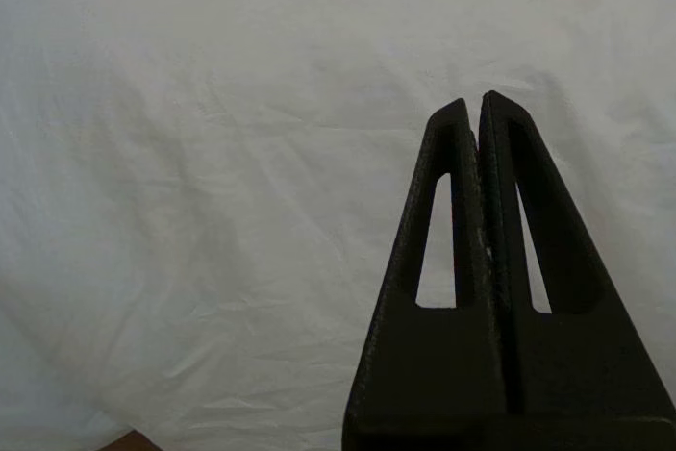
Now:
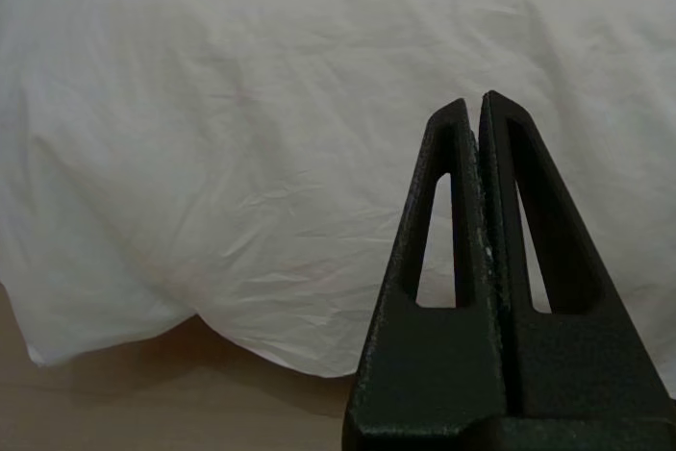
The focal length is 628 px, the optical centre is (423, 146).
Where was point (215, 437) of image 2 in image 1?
out of view
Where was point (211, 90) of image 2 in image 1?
[149, 177]
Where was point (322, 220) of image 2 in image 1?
[288, 342]
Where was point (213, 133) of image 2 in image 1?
[153, 229]
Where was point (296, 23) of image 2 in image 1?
[255, 94]
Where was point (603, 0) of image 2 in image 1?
[644, 72]
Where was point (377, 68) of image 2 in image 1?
[356, 154]
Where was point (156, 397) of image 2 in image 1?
out of view
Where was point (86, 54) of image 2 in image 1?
out of view
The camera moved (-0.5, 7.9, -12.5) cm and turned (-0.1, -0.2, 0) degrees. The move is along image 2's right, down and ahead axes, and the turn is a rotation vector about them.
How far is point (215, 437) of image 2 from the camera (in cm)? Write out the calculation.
Same point in image 1: out of view, so can't triangulate
Depth ≈ 83.5 cm
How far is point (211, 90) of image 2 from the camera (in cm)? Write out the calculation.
Same point in image 1: (149, 177)
Lens distortion: small
With the camera's turn undone = (149, 177) rotated by (0.1, 0.2, 0) degrees = (152, 176)
Shift in y = 176 - 90 = 86 px
Pixels from centre = 176 - 146 = 30 px
Depth = (focal length · move down - pixels from centre · move ahead) / shift = (628 · 7.9 - 30 · (-12.5)) / 86 = (4961.2 - (-375)) / 86 = 5336.2 / 86 = 62.0 cm
